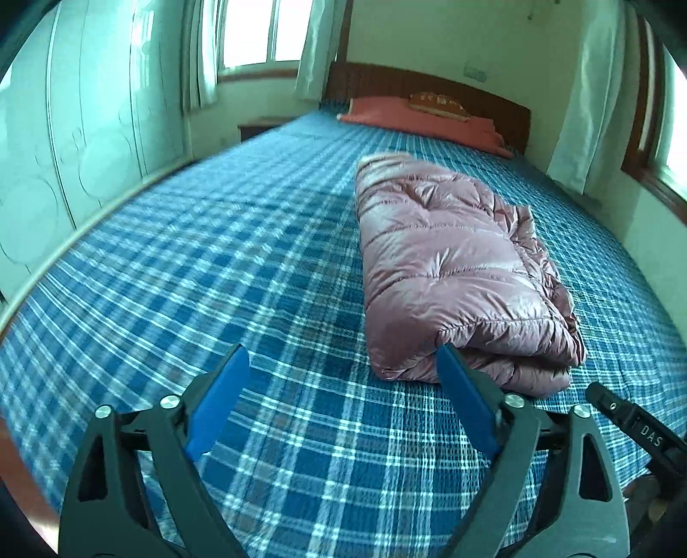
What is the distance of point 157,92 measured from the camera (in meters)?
1.28

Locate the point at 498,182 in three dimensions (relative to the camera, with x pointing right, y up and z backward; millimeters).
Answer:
(517, 323, -735)

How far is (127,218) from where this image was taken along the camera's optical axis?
1.133 ft

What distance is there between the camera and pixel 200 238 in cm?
32.5

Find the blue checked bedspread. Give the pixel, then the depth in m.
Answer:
[214,266], 0.291 m

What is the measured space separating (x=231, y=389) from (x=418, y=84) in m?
1.92

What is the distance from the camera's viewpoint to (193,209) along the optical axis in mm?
381

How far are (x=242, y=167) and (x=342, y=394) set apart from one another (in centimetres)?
54.5

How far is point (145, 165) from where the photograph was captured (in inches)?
58.83

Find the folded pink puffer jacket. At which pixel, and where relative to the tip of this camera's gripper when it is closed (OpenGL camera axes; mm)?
(446, 266), offset (87, 45, -83)

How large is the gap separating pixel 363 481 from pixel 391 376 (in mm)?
88

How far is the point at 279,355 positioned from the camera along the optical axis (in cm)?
22.3

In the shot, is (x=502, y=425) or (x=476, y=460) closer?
(x=502, y=425)

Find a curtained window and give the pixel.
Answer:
(257, 34)

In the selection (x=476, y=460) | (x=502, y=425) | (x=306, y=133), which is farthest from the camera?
(x=306, y=133)

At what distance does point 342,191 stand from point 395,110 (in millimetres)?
1092

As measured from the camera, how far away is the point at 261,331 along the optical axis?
238 millimetres

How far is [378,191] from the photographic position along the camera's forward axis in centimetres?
31.8

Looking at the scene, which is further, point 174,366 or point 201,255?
point 201,255

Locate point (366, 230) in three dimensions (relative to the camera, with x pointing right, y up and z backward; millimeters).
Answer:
(22, 50, -272)

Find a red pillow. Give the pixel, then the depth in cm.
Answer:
(411,120), 118.2 cm

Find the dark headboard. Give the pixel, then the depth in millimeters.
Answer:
[429, 86], 1353 millimeters
